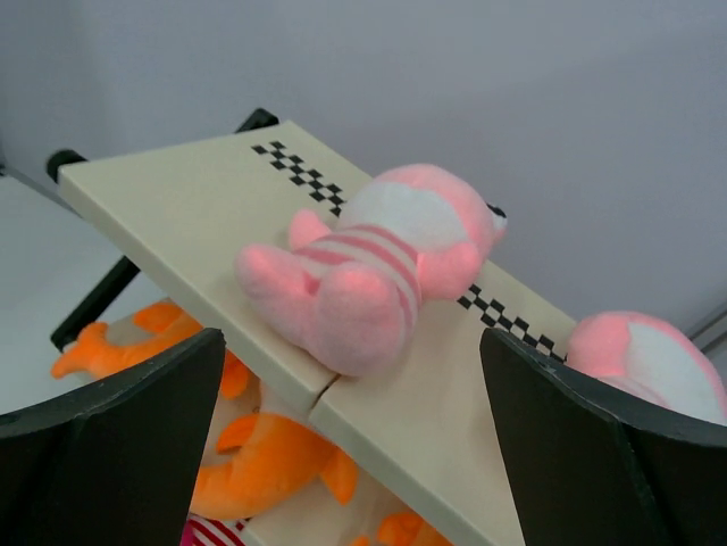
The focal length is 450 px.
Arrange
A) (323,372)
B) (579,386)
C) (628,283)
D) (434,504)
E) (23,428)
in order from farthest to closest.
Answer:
(628,283)
(323,372)
(434,504)
(579,386)
(23,428)

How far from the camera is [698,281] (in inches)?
21.34

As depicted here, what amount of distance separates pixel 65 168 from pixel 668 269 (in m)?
0.634

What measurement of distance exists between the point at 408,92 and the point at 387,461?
457 millimetres

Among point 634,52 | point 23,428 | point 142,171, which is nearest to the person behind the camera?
point 23,428

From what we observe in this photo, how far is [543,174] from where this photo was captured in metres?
0.544

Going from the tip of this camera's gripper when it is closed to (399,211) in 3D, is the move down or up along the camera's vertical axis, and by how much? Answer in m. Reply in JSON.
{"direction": "up", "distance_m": 0.060}

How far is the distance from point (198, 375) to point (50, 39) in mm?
833

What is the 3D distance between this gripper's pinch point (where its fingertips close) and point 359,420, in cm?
10.6

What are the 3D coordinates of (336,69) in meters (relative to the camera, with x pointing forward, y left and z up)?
(0.566, 0.034, 0.264)

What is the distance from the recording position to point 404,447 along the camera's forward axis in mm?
237

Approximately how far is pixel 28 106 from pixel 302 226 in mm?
788

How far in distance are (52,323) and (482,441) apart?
0.683 meters

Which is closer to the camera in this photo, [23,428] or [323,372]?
[23,428]

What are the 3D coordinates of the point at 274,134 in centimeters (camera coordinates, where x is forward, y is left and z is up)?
(43.9, 8.8, 14.0)

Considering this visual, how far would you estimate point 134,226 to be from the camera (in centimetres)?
27.7

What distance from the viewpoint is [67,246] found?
2.585 ft

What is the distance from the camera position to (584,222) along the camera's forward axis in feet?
1.821

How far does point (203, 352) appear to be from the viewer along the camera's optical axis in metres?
0.128

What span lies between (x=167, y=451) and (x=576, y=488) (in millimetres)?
89

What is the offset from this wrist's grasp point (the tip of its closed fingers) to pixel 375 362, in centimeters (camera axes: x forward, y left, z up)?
(7.5, -1.0, -2.3)

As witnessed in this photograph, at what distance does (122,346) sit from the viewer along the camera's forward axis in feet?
1.292

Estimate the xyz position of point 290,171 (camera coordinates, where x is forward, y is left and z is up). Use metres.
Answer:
(0.404, 0.066, 0.096)

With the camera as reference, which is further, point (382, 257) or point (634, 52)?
point (634, 52)

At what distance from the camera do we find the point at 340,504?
1.338ft

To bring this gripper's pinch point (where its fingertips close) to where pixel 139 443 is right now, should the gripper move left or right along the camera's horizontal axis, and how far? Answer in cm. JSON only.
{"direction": "left", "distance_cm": 4.2}

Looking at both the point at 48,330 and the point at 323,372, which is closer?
the point at 323,372
